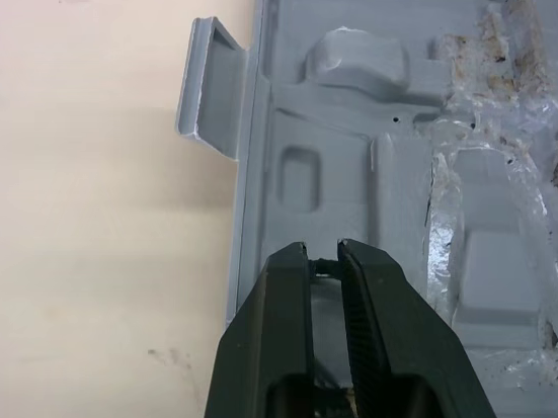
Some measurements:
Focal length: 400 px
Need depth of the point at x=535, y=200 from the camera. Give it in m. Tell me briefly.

Roughly 0.14 m from the viewpoint.

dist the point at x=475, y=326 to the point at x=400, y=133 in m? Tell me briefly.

approx 0.07 m

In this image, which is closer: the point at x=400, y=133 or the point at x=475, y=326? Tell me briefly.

the point at x=475, y=326

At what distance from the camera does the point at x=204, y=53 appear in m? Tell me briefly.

Approximately 0.12 m.

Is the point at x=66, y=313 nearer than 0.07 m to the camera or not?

no

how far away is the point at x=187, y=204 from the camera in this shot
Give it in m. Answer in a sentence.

I'd say 0.14 m.

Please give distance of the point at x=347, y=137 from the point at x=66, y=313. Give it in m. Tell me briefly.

approx 0.11 m

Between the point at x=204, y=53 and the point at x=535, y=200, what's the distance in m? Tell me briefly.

Around 0.12 m.

